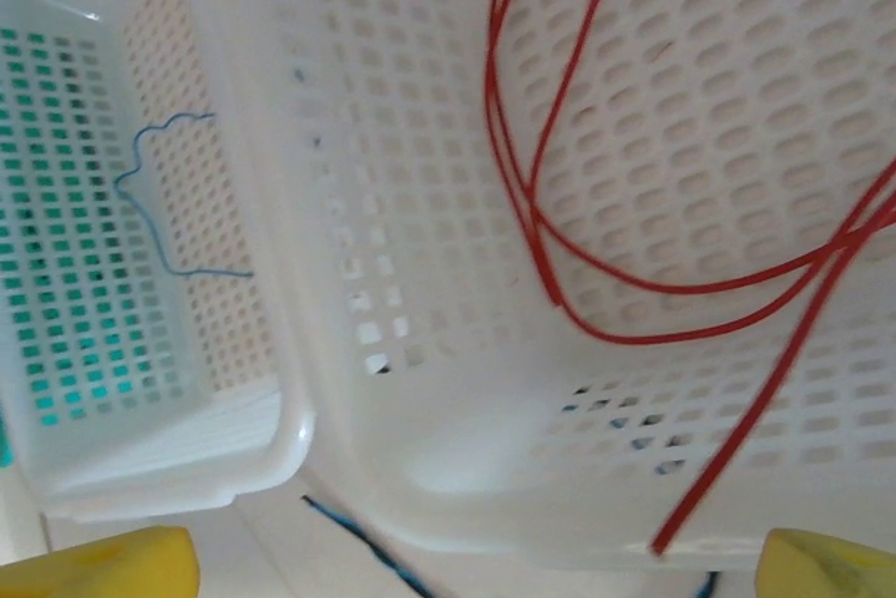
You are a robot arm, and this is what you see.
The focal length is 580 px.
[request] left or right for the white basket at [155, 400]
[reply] Left
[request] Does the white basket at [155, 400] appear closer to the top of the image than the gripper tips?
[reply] Yes
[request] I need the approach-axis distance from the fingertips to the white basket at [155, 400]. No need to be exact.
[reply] About 25cm
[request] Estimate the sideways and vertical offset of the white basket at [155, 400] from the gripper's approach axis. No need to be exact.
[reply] 21cm to the left, then 13cm down
